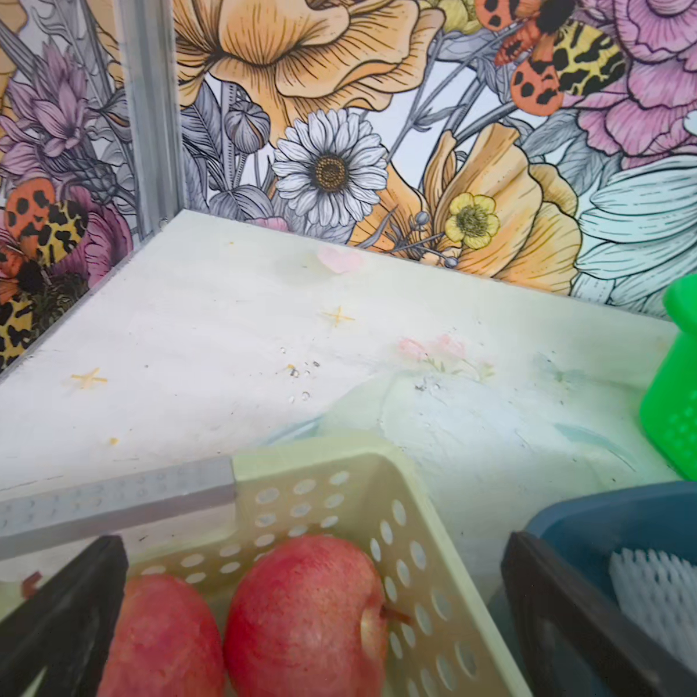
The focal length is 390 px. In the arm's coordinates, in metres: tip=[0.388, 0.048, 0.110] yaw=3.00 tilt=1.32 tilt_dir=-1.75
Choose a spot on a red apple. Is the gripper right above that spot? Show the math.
Red apple: pixel (305, 622)
Spot straight below the gripper: (297, 624)
Offset right in the image ≈ 0.002 m
Offset up in the image ≈ 0.000 m
Image right, in the arm's axes = (cos(yaw), sin(yaw)) = (cos(3.00), sin(3.00)) = (-0.990, 0.141)
Image up, in the arm's axes = (-sin(yaw), cos(yaw)) = (-0.141, -0.990)
Move = offset right × image right + offset up × image up = 0.002 × (-0.990, 0.141) + 0.000 × (-0.141, -0.990) = (-0.002, 0.000) m
New position = tip + move = (0.388, 0.048) + (-0.002, 0.000) = (0.386, 0.048) m
Distance to move = √((-0.002)² + 0.000²) = 0.002 m
Lined up (within 0.02 m)? 0.002 < 0.02, so yes
